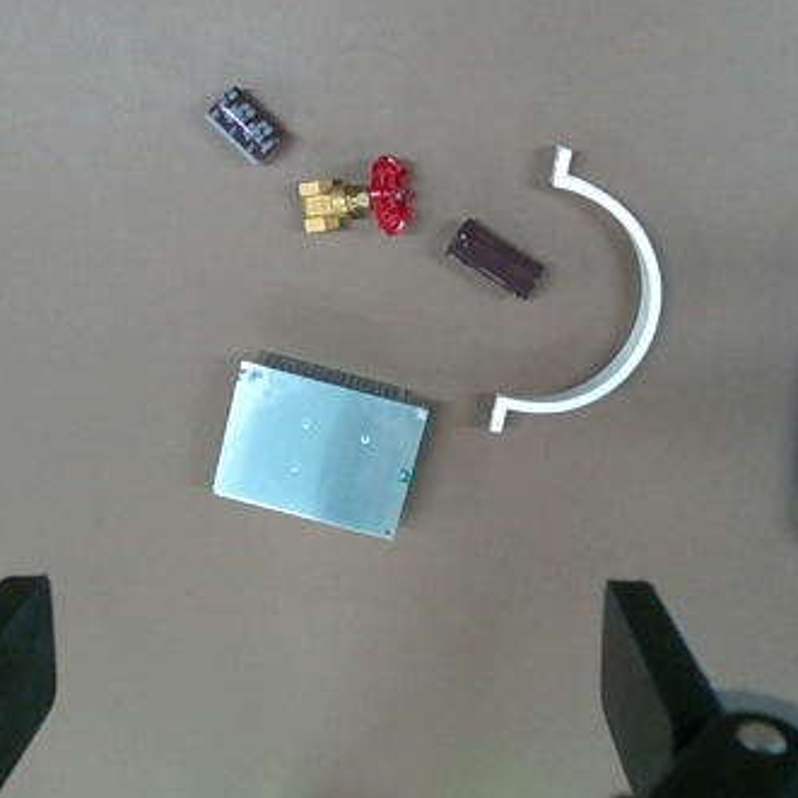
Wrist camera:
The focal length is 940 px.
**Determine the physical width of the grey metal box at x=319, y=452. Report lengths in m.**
0.132 m.

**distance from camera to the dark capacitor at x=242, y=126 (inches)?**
24.2 in.

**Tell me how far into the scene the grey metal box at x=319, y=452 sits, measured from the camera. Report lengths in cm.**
63.5 cm.

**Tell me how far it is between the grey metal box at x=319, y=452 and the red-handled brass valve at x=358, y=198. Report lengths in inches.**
6.8 in.

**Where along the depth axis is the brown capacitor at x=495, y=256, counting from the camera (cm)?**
62.0 cm.

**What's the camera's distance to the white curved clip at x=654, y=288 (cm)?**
61.8 cm.

